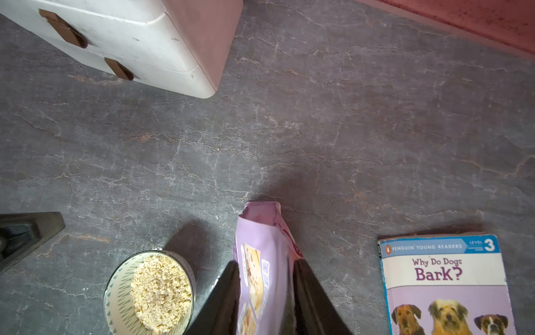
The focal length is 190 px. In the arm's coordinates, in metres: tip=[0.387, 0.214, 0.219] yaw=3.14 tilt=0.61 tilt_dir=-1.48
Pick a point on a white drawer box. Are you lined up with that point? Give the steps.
White drawer box: pixel (130, 43)
Spot straight below the gripper: (265, 271)
Gap right in the picture ≈ -0.158 m
Gap up in the picture ≈ 0.189 m
Picture right, in the arm's axes = (cos(yaw), sin(yaw)) = (cos(3.14), sin(3.14)) = (-1.000, 0.002)
Picture up, in the arm's axes = (-sin(yaw), cos(yaw)) = (-0.002, -1.000)
Move = gap right × picture right + gap up × picture up = -0.158 × (-1.000, 0.002) + 0.189 × (-0.002, -1.000) = (0.158, -0.189) m
Goal = tip + move = (0.387, 0.214) + (0.158, -0.189) = (0.545, 0.025) m
Distance to move = √(0.158² + (-0.189)²) = 0.246 m
Lined up (within 0.02 m)? 0.246 ≥ 0.02, so no
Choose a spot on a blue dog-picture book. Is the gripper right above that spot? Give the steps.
Blue dog-picture book: pixel (442, 284)
Spot straight below the gripper: (265, 271)
Gap right in the picture ≈ 0.240 m
Gap up in the picture ≈ -0.082 m
Picture right, in the arm's axes = (cos(yaw), sin(yaw)) = (cos(3.14), sin(3.14)) = (-1.000, 0.002)
Picture up, in the arm's axes = (-sin(yaw), cos(yaw)) = (-0.002, -1.000)
Move = gap right × picture right + gap up × picture up = 0.240 × (-1.000, 0.002) + (-0.082) × (-0.002, -1.000) = (-0.240, 0.082) m
Goal = tip + move = (0.387, 0.214) + (-0.240, 0.082) = (0.147, 0.296) m
Distance to move = √((-0.240)² + 0.082²) = 0.254 m
Lined up (within 0.02 m)? 0.254 ≥ 0.02, so no
